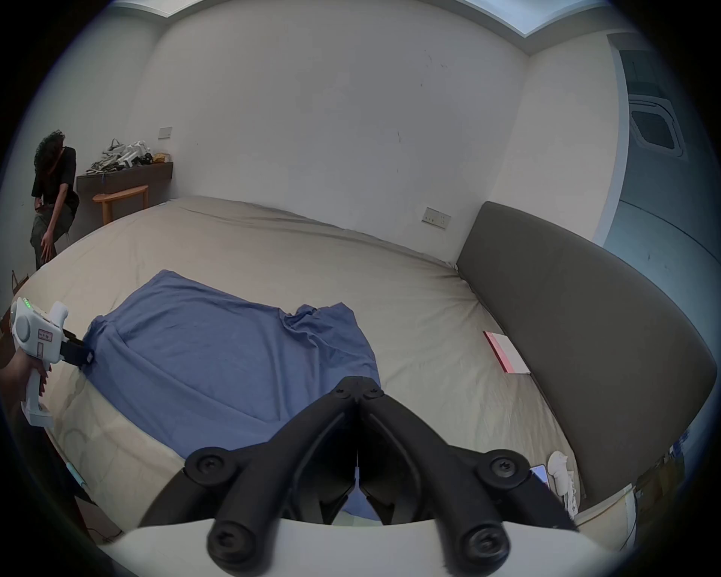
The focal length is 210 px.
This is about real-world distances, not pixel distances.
how far the spot at pixel <229, 192> from the spot at pixel <403, 146>
Tell me briefly.
Answer:
~117.3 cm
Can you see whether the spot at pixel <416, 205> or the spot at pixel <403, 146> is farther from the camera? Tell me briefly.
Answer:
The spot at pixel <416, 205> is farther.
camera-to-spot at pixel <435, 242> minus camera-to-spot at pixel <322, 163>? Tell me briefly.
Answer:
22.0 cm farther.
Which one is closer to the lens, the spot at pixel <357, 274> or the spot at pixel <379, 208>, in this image? Tell me briefly.
Answer:
The spot at pixel <357, 274> is the nearer one.
Where along the depth axis is the spot at pixel <229, 192>, counting from the camera? Tell me briefly.
Answer:
Roughly 118.9 cm from the viewpoint.
What's the spatial distance between the spot at pixel <357, 274> and the spot at pixel <322, 163>? Tell me briefly.
Answer:
Straight line: 78.2 cm.
Compute the norm of the vector from the spot at pixel <416, 205> to the spot at pixel <379, 208>. Tell me briefly.
Answer:
approx 23.3 cm
